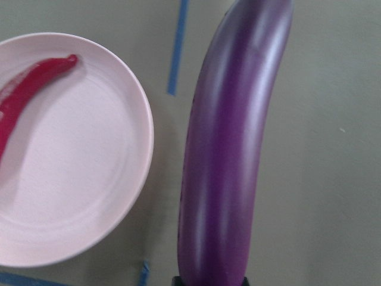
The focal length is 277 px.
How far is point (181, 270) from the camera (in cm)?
10.6
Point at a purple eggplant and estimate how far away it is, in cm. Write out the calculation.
Position in the image: (232, 149)
Edges: (187, 135), (261, 147)
Size in the image = sqrt((261 - 187)**2 + (147 - 135)**2) = 75 px
Actual size ~ 2.9 cm
Depth = focal length * actual size / size in the image = 277 * 2.9 / 75 = 10.7 cm
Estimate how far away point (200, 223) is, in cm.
9.9
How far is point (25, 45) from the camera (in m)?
0.268
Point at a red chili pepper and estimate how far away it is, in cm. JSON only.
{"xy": [30, 89], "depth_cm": 27.4}
